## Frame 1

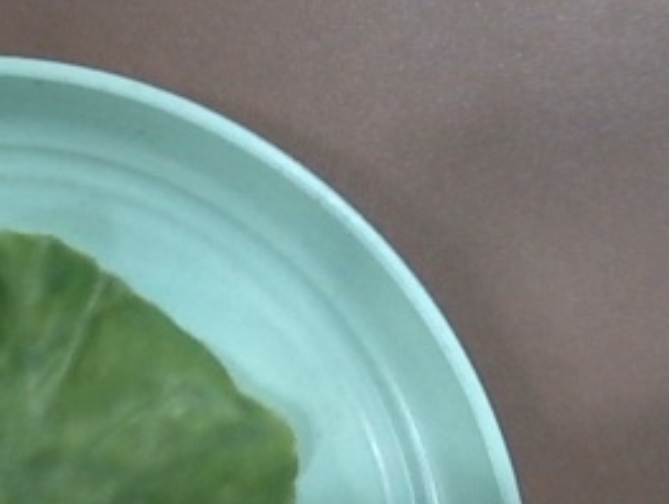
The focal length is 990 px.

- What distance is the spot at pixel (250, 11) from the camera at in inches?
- around 7.3 inches
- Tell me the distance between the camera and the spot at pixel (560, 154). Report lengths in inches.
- around 7.5 inches
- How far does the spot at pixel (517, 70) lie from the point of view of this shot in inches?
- around 7.4 inches
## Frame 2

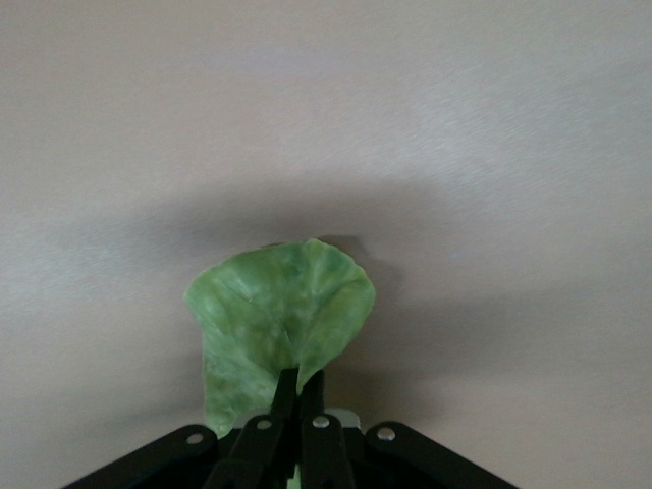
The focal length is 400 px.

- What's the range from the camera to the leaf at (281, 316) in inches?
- around 6.2 inches
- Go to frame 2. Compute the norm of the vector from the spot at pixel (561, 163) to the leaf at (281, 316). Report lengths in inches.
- around 4.9 inches
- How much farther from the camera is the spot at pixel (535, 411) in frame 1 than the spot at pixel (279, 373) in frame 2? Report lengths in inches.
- 1.4 inches
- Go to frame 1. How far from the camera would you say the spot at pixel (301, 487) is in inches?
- around 7.2 inches
